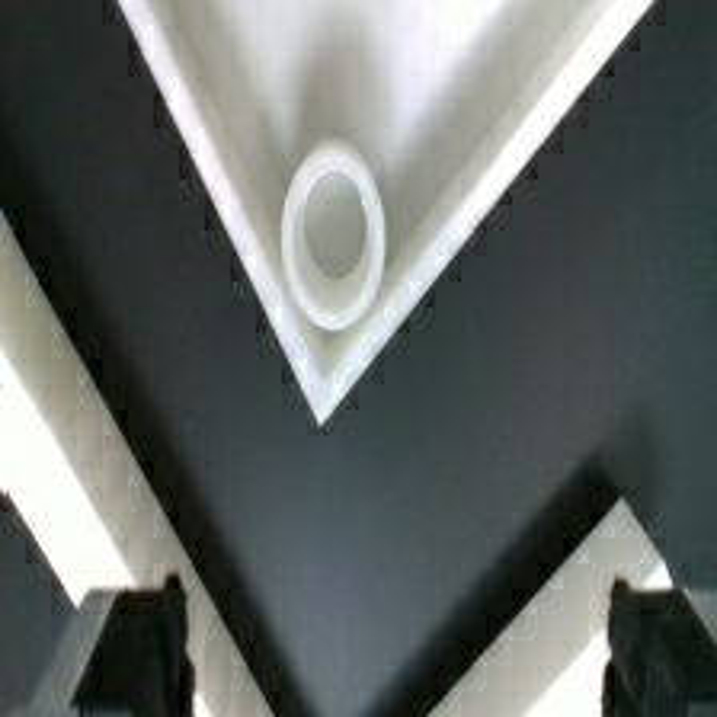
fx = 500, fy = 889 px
The distance from the camera to the tabletop at [168, 270] is 18.5 cm.
Measured from the camera, the surface at [440, 353] is 19.3 cm away.
Between the tabletop at [168, 270] and the surface at [638, 446], the distance is 18.6 cm.
Relative to the camera, the surface at [584, 369] sits at a depth of 19.7 cm.
